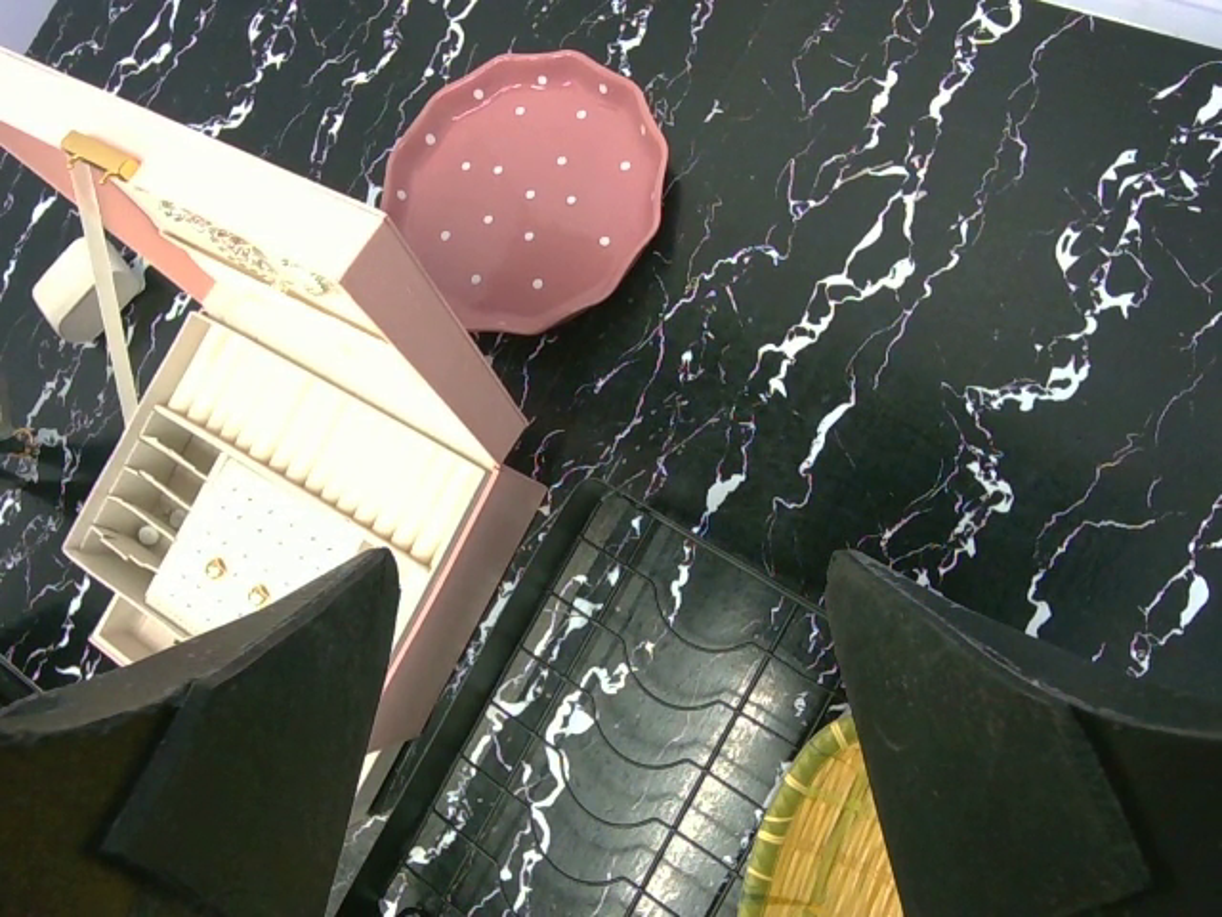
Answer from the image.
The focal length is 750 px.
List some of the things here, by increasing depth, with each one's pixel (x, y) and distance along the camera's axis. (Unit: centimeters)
- yellow woven basket: [818, 851], 35.5 cm
- pink jewelry box: [319, 358], 42.2 cm
- black wire rack: [627, 755], 42.4 cm
- pink polka dot plate: [527, 188], 49.0 cm

